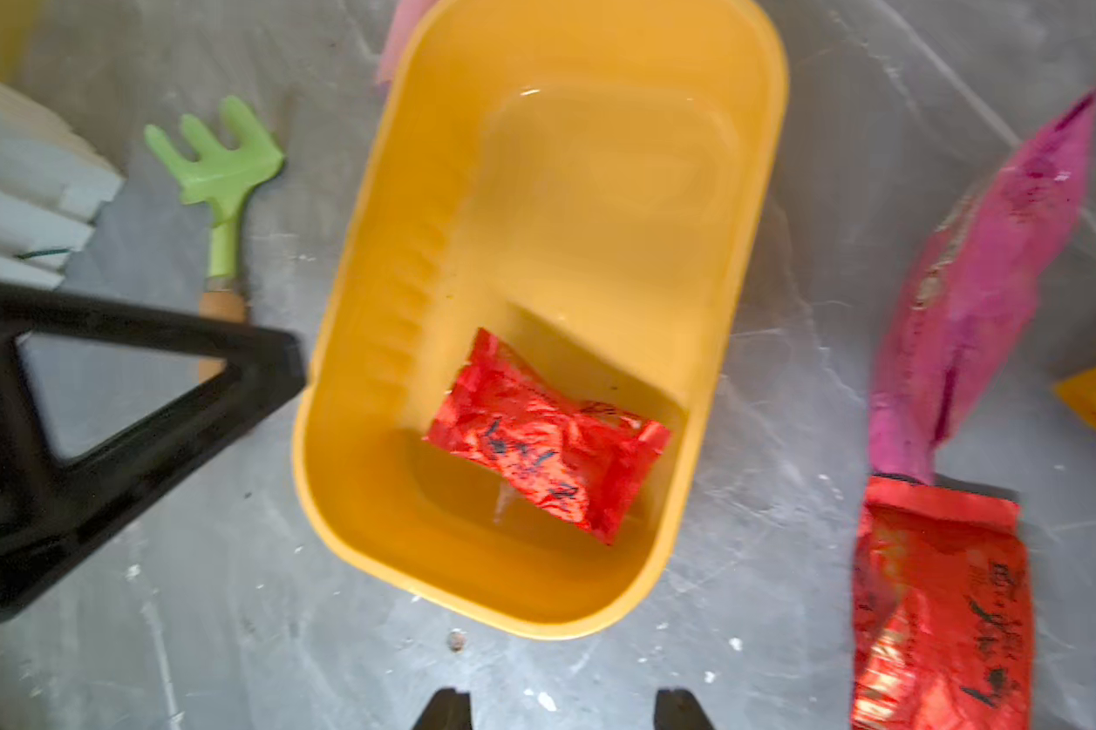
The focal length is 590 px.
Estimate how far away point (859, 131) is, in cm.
26.8
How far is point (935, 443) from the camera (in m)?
0.202
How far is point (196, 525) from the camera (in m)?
0.339
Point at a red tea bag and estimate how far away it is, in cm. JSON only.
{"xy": [576, 454], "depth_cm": 24.7}
